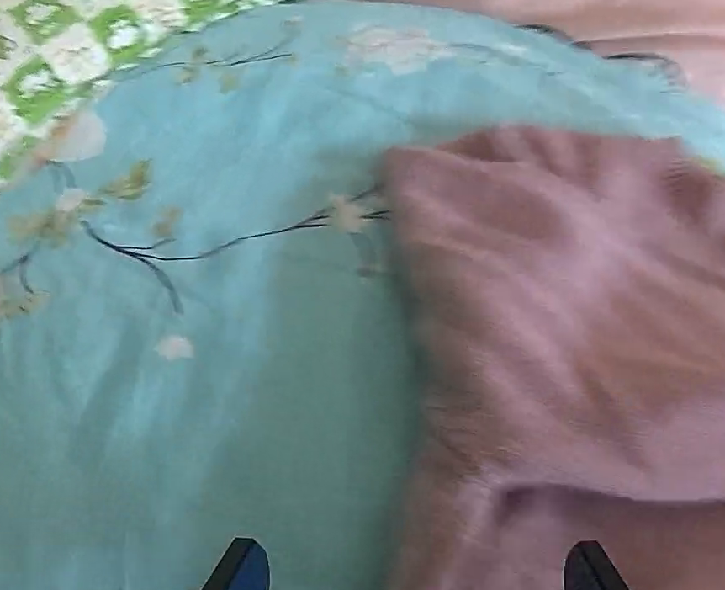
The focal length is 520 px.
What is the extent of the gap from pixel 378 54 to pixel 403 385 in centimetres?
27.2

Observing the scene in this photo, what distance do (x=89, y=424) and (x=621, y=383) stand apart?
0.188m

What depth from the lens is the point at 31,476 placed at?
14.1 cm

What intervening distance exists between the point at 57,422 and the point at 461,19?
1.402 feet

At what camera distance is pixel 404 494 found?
150 millimetres

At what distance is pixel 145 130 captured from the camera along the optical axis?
0.950 ft

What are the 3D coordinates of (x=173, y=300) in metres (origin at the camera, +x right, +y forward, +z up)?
(-0.077, 0.203, 0.001)

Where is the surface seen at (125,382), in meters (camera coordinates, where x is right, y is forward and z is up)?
(-0.086, 0.173, -0.028)

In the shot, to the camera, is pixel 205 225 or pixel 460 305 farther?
pixel 205 225

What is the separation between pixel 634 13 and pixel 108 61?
0.439 m

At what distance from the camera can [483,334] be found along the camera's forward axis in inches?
7.23

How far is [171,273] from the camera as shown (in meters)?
0.213

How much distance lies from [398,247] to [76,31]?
294mm

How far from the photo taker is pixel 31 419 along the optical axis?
0.157 meters

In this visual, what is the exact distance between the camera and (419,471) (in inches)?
6.01

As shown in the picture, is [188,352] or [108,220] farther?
[108,220]

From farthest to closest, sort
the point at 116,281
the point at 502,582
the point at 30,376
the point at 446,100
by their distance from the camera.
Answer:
the point at 446,100, the point at 116,281, the point at 30,376, the point at 502,582

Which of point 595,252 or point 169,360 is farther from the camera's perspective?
point 595,252

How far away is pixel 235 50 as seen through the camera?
34.5 cm

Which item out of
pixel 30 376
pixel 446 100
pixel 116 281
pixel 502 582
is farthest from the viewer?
pixel 446 100

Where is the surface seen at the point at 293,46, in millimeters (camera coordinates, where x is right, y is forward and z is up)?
(-53, 352, 185)

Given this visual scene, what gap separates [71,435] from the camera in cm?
15.5

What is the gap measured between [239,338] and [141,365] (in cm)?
3.8
